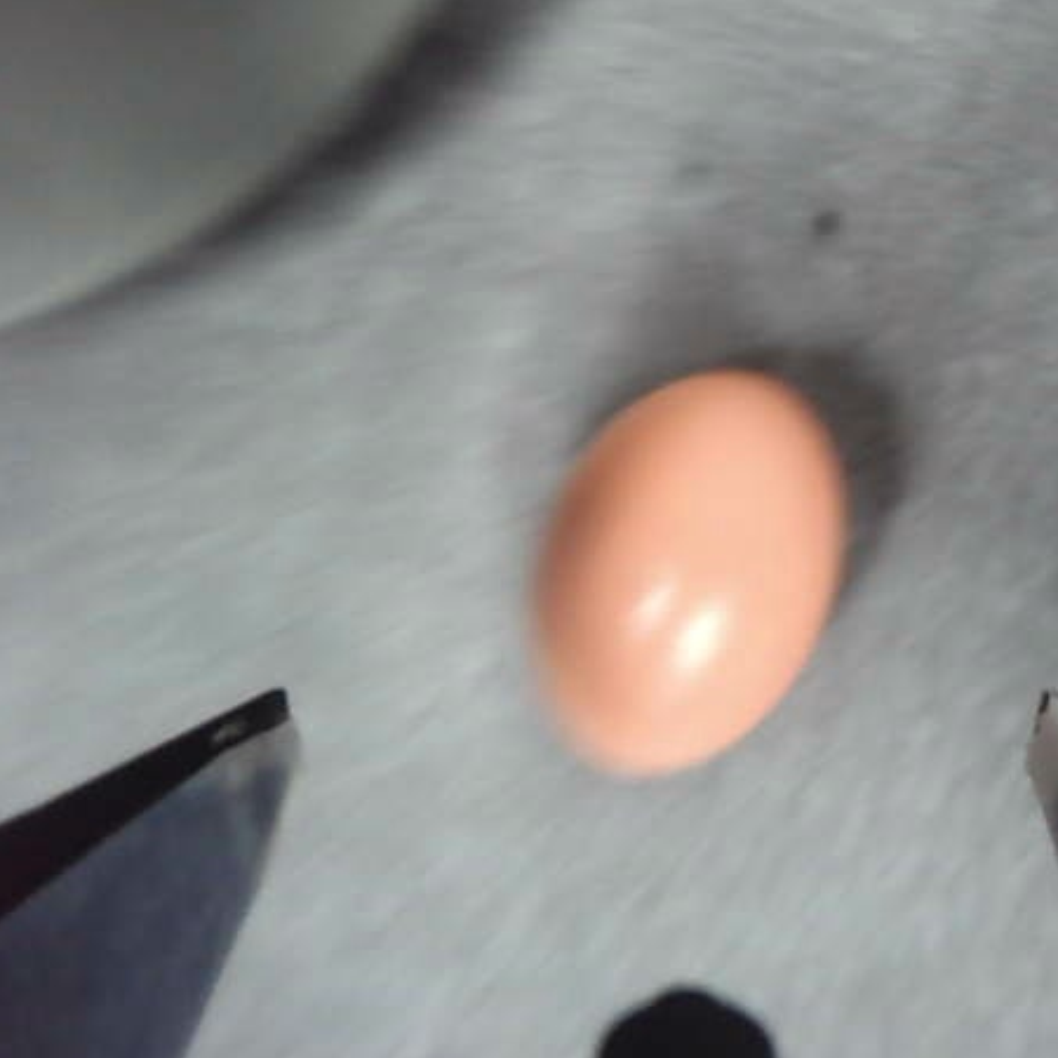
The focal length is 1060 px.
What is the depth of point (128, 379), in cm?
19.2
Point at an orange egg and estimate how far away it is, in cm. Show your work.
Pixel: (690, 565)
Edges: (622, 771), (754, 374)
Span in pixels = √((754 − 622)² + (771 − 374)²) = 418 px
Real span ≈ 6.1 cm
Depth = focal length × real span ÷ span in pixels = 1060 × 6.1 ÷ 418 = 15.5 cm
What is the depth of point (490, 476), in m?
0.18
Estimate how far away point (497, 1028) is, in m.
0.18
